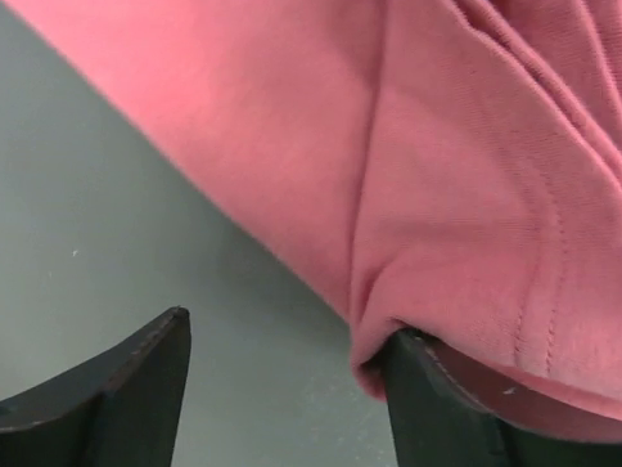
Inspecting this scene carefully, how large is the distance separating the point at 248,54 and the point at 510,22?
7.1cm

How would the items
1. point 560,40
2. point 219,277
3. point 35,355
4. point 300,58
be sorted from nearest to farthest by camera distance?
point 560,40 < point 300,58 < point 219,277 < point 35,355

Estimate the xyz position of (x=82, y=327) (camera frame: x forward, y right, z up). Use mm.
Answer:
(185, -87, -36)

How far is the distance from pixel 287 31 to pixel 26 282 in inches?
5.36

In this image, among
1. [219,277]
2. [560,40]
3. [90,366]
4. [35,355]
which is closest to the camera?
[90,366]

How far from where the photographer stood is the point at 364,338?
143 mm

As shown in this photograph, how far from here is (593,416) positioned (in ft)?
0.238

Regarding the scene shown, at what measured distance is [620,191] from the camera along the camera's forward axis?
0.125 m

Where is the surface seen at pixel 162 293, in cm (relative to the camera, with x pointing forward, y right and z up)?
(17.6, -5.3, -2.2)

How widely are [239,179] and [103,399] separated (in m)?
0.089

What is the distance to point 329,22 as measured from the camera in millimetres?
143

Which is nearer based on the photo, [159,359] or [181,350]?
[159,359]

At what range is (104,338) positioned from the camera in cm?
18.3

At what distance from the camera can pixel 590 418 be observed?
0.228 ft

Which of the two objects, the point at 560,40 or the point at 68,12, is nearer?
the point at 560,40

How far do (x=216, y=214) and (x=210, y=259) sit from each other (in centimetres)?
1.6

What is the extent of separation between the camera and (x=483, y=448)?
0.235 ft

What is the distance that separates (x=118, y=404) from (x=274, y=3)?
11.5 cm

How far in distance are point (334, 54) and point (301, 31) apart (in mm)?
12

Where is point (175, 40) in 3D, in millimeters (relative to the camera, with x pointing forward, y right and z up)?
(154, -42, 59)

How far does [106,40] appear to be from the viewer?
0.160 m

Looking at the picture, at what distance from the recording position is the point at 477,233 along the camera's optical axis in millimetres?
137
